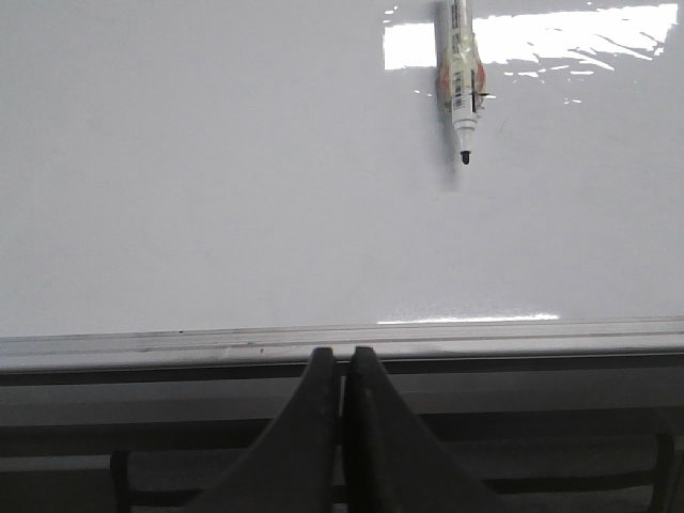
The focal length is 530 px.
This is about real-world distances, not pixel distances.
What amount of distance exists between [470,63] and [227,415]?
269mm

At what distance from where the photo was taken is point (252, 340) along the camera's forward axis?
0.305m

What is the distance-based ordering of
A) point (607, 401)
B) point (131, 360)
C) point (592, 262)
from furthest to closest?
point (607, 401), point (592, 262), point (131, 360)

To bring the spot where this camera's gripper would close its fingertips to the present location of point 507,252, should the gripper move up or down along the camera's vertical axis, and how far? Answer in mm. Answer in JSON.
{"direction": "up", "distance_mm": 22}

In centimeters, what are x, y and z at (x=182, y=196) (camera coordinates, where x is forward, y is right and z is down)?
(32.7, -10.0, -2.4)

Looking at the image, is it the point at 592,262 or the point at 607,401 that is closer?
the point at 592,262

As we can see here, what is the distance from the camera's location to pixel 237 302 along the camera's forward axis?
31.3 cm

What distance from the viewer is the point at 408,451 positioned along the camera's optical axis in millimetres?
75

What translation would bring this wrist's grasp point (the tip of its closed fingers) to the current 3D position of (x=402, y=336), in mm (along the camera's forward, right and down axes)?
(192, 35, 26)

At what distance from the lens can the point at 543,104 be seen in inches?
13.58

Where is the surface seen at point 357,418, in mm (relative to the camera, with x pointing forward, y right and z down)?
(88, 2, 30)

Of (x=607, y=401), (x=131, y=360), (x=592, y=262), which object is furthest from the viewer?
(x=607, y=401)

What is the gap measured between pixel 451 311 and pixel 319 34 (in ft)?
0.661

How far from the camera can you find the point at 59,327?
30.9 centimetres

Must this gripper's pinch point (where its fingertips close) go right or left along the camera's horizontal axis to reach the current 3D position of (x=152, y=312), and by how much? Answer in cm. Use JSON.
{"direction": "left", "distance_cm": 11.1}

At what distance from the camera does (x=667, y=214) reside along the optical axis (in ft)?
1.077

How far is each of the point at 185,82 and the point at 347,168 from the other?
0.121m

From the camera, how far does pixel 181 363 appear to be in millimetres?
300

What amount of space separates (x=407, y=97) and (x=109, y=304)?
22.4 cm

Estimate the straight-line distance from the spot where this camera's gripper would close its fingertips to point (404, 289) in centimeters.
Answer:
20.3

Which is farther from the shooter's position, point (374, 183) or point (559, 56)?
point (559, 56)

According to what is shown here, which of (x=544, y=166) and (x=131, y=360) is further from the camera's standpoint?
(x=544, y=166)

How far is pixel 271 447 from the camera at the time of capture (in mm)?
75

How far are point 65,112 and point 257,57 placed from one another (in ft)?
0.415

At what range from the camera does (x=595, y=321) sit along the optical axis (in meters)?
0.313

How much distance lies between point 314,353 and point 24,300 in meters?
0.274

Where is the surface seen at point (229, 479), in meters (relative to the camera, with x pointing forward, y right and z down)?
(0.068, -0.014, 0.031)
